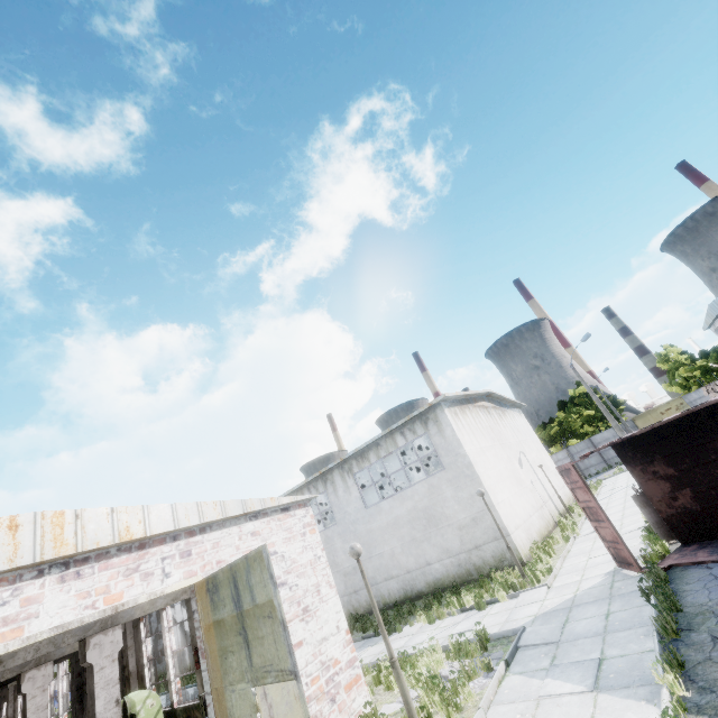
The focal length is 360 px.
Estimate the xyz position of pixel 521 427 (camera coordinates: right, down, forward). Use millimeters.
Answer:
(12637, 5378, 27984)

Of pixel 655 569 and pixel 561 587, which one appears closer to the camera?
pixel 655 569

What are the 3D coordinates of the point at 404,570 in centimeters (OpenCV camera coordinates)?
(235, 1094, 1858)

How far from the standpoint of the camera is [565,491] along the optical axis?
26.9 meters

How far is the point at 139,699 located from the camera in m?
11.8

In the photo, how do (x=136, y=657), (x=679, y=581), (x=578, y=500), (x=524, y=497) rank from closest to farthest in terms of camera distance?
(x=679, y=581) → (x=578, y=500) → (x=136, y=657) → (x=524, y=497)

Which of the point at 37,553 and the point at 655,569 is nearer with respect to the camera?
the point at 37,553

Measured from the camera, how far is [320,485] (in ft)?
74.7

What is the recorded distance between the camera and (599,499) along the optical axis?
23531mm

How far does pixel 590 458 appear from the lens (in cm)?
4178

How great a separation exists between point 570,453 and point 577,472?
127 ft

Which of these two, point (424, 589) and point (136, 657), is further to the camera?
point (424, 589)

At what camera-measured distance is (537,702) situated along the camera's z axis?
6.21 metres

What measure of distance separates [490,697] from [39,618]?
788cm

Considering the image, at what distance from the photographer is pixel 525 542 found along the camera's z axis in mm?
16516

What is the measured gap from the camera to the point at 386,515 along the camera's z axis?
64.4ft

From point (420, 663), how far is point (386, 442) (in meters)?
11.2

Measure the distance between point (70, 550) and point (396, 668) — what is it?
20.3ft

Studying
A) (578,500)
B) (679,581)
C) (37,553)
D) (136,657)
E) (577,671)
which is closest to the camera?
(37,553)

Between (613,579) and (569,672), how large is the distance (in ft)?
15.2

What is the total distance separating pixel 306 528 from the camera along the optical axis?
970 centimetres

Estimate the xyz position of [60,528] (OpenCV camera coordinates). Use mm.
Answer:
(-4909, 2791, 5895)

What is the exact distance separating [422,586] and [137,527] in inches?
617
